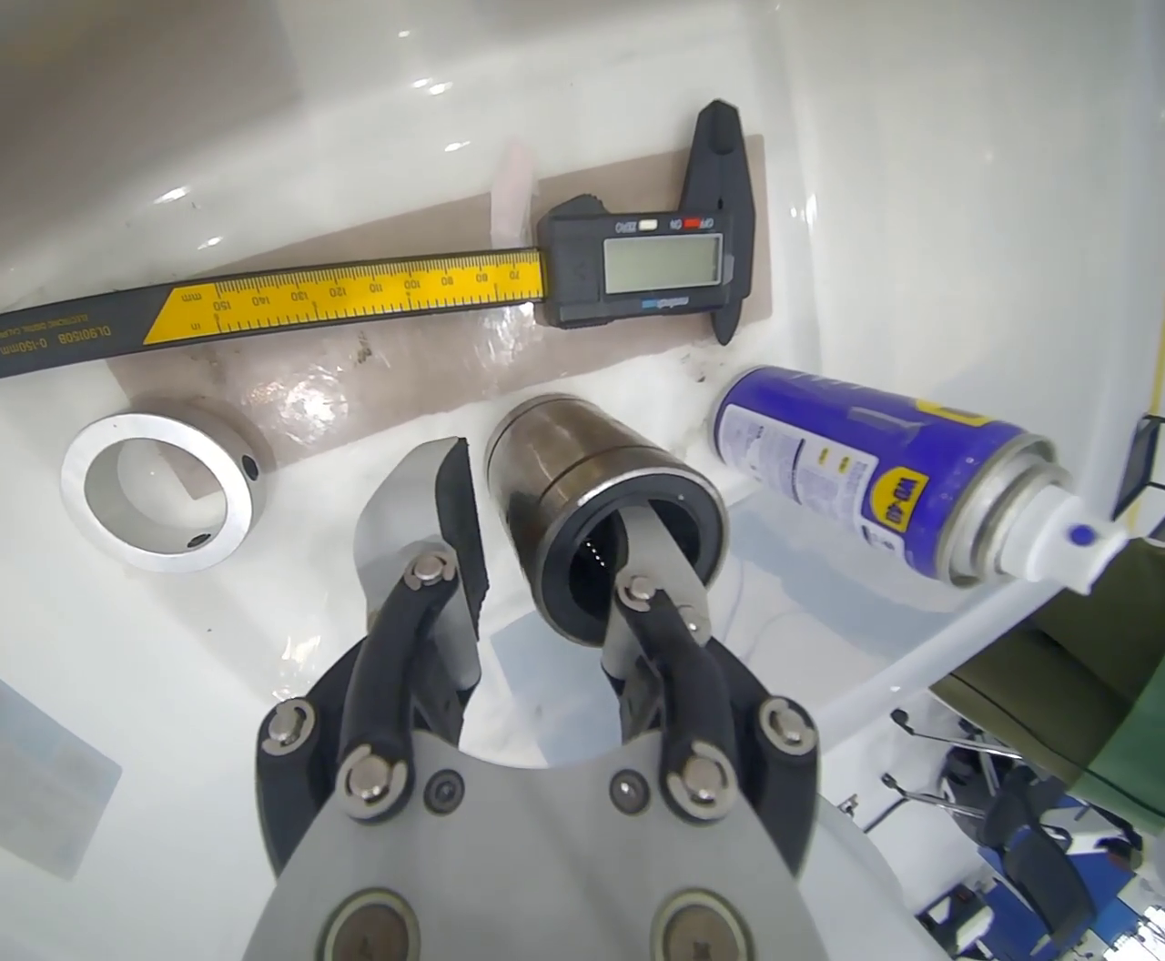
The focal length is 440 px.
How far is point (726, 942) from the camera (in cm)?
4.5
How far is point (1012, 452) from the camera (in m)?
0.093
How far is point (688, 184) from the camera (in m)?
0.133
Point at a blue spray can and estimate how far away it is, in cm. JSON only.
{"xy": [965, 495], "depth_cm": 9.6}
